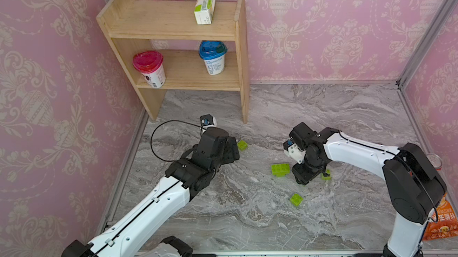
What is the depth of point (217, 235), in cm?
81.6
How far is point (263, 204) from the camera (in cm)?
87.3
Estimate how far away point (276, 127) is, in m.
1.074
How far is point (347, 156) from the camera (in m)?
0.612
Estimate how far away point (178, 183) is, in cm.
53.4
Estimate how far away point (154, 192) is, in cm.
51.1
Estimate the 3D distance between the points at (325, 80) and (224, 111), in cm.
51.4
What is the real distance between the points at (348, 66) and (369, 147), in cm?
69.8
